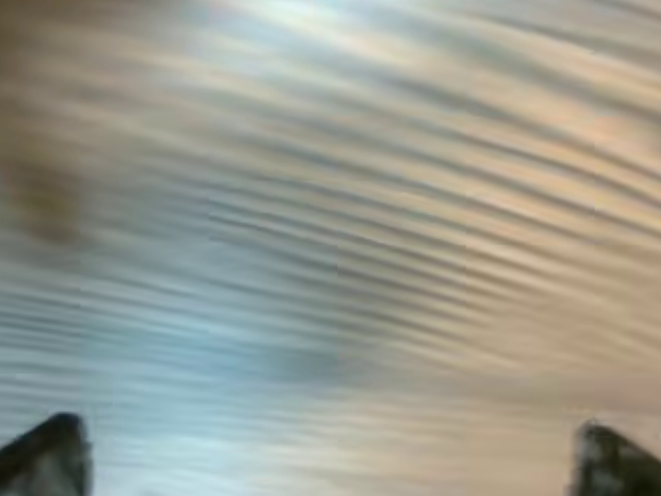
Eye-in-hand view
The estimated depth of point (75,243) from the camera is 11 cm.
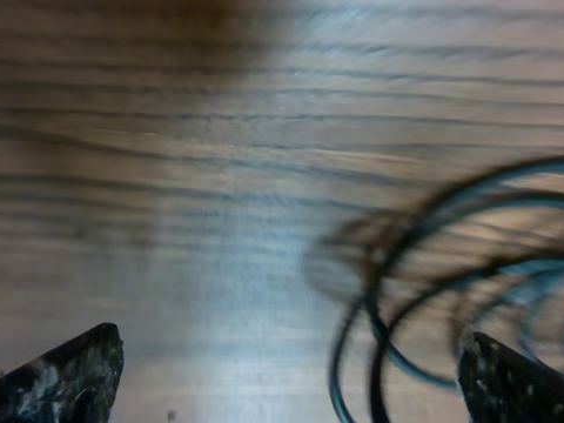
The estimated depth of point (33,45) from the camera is 8 cm.
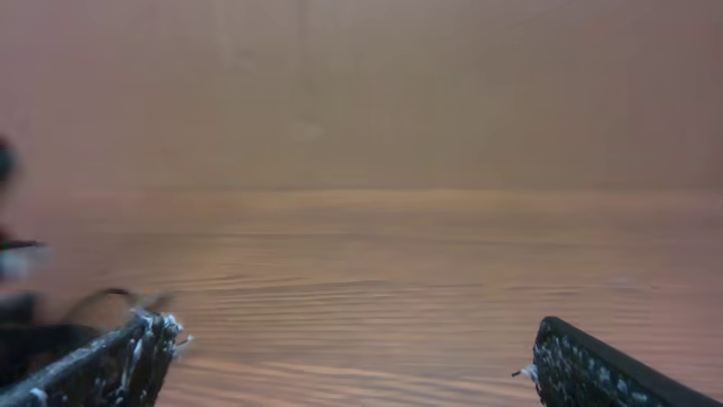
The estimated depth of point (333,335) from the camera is 34 cm.
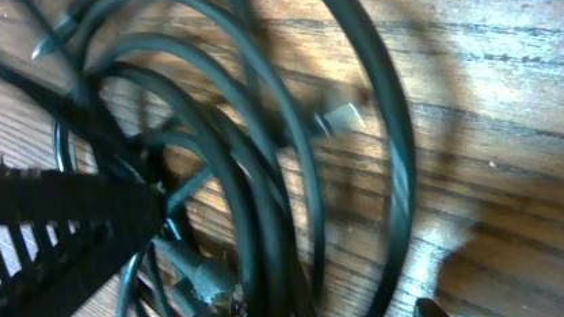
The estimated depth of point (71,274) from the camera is 11 cm.
